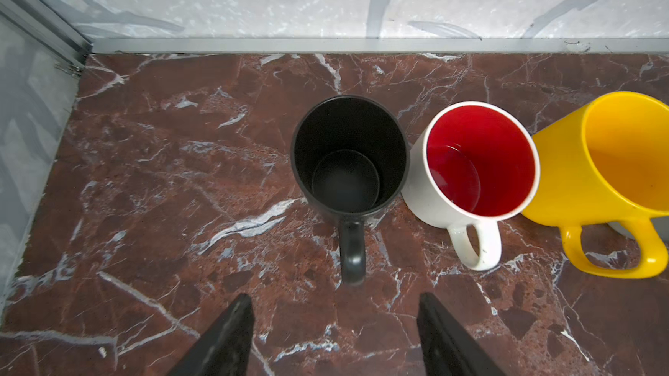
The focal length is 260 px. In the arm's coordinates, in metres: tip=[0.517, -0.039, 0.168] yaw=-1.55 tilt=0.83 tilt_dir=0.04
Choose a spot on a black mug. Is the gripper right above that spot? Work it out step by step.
Black mug: pixel (349, 155)
Going straight down, the gripper lands at: (336, 284)
Offset right in the image ≈ 0.014 m
Offset up in the image ≈ 0.113 m
Image right, in the arm's axes = (cos(yaw), sin(yaw)) = (cos(-1.55), sin(-1.55)) = (0.021, -1.000)
Image up, in the arm's axes = (-sin(yaw), cos(yaw)) = (1.000, 0.021)
Move = offset right × image right + offset up × image up = 0.014 × (0.021, -1.000) + 0.113 × (1.000, 0.021) = (0.113, -0.012) m
Goal = tip + move = (0.517, -0.039) + (0.113, -0.012) = (0.630, -0.051) m
Length of the move = √(0.113² + (-0.012)²) = 0.114 m
Lined up (within 0.02 m)? 0.114 ≥ 0.02, so no
